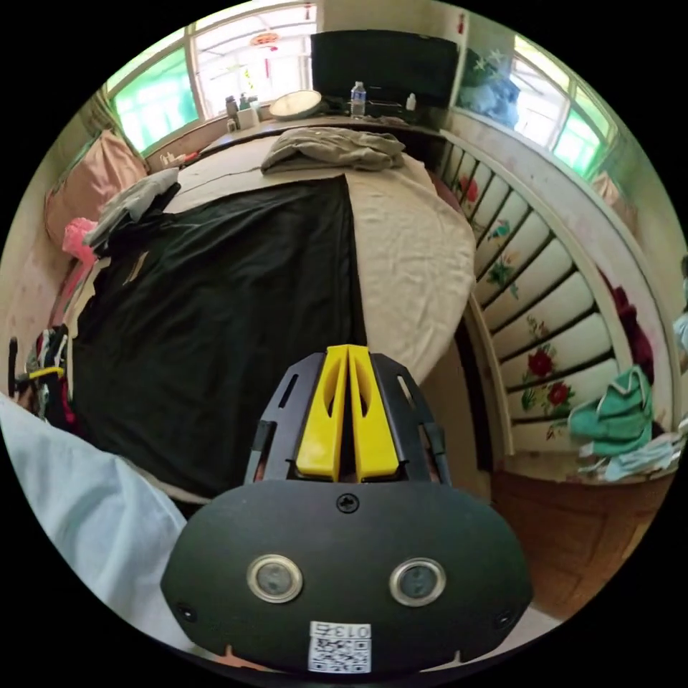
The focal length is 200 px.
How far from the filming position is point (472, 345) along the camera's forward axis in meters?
0.95

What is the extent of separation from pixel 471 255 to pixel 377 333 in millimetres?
264

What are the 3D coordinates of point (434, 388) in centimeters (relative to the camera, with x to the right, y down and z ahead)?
(49.4, 21.2, 103.8)

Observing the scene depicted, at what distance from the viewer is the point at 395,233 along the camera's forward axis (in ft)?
1.06

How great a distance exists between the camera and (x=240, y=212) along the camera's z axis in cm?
34.9

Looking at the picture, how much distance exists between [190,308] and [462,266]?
1.521ft

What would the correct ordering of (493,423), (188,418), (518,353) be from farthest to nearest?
(493,423) > (518,353) > (188,418)

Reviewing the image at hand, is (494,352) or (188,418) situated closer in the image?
(188,418)

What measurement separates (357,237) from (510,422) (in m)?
0.87

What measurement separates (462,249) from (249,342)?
39.7 cm

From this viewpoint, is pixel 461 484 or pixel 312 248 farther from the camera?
pixel 461 484

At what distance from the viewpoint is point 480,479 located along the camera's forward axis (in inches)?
33.06

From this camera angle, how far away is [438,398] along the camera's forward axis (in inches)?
40.02

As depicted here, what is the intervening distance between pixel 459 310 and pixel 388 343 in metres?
0.13

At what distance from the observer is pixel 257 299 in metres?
0.27

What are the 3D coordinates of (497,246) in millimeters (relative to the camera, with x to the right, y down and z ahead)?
(629, -427, 621)

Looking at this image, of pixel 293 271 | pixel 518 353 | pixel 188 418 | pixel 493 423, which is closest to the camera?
pixel 188 418

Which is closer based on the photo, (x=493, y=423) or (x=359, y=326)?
(x=359, y=326)

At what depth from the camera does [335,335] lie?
249mm

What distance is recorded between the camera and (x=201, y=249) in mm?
312

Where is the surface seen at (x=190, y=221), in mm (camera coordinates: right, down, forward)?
(-392, -324, 353)

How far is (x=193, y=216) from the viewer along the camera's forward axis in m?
0.36

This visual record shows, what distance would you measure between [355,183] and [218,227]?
13.26 inches
